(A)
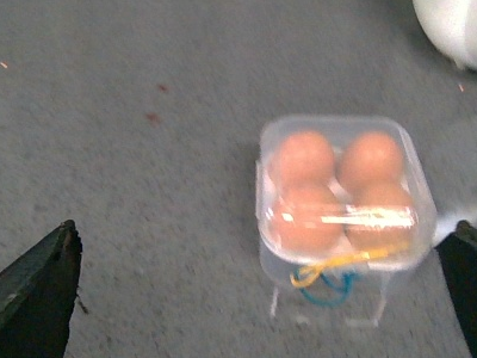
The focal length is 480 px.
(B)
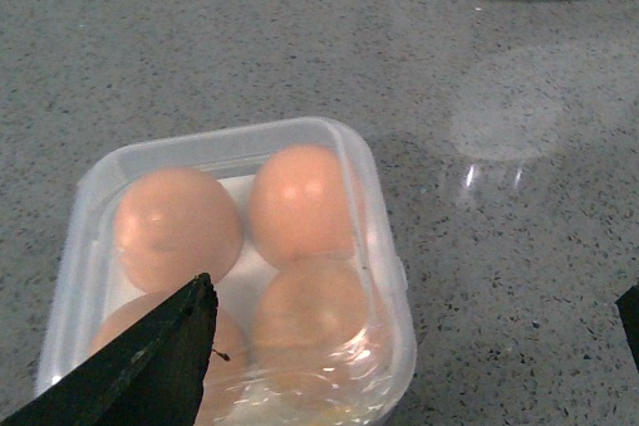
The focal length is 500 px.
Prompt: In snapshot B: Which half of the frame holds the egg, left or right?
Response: Left.

